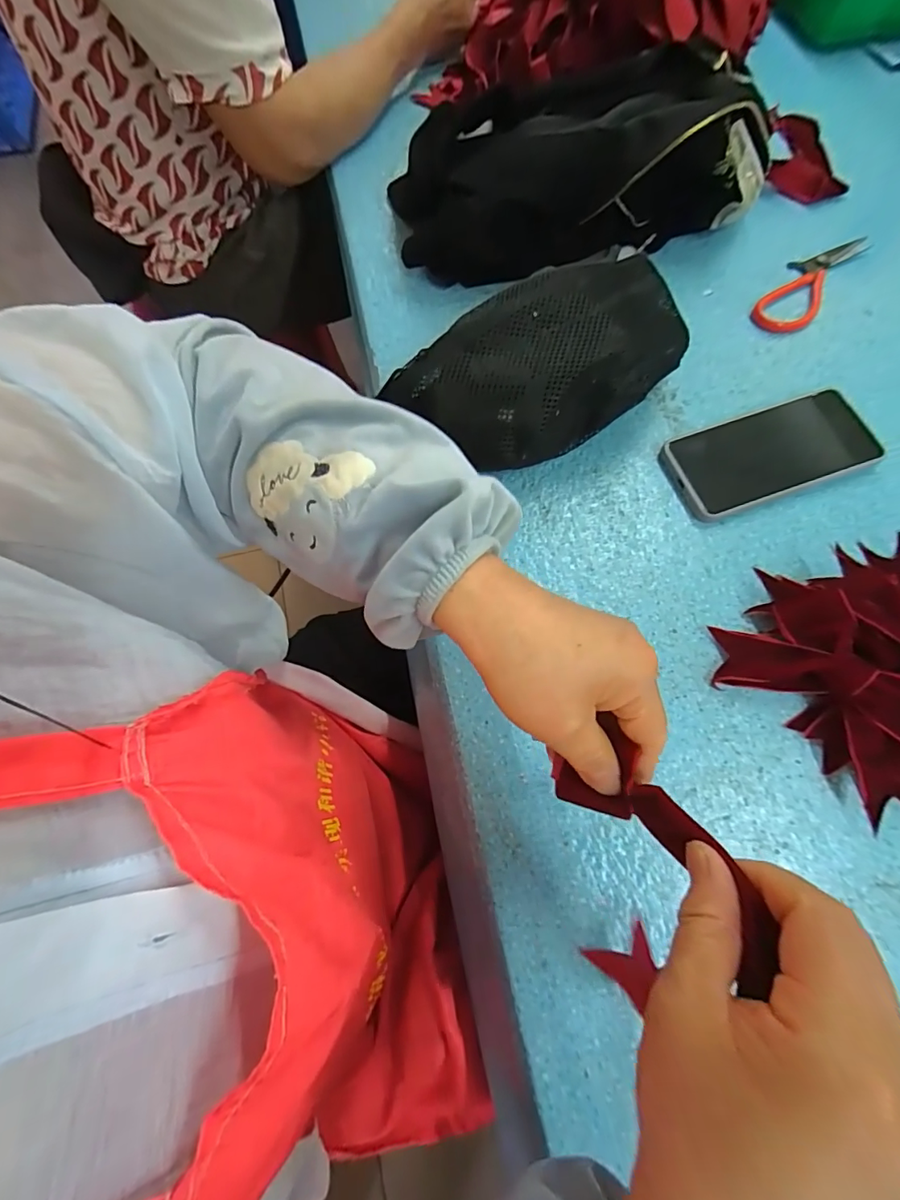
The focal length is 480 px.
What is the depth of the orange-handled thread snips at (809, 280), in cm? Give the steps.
Edge pixels: (861, 237), (776, 334)
Physical size across the view ≈ 12.6 cm
Size in the image = sqrt((861 - 776)^2 + (334 - 237)^2) = 129 px
Distance = focal length * physical size / size in the image = 480 * 12.6 / 129 = 46.9 cm
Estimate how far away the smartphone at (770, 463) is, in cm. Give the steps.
Edge pixels: (674, 489), (863, 422)
Physical size across the view ≈ 16.6 cm
Size in the image = sqrt((863 - 674)^2 + (489 - 422)^2) = 201 px
Distance = focal length * physical size / size in the image = 480 * 16.6 / 201 = 39.6 cm
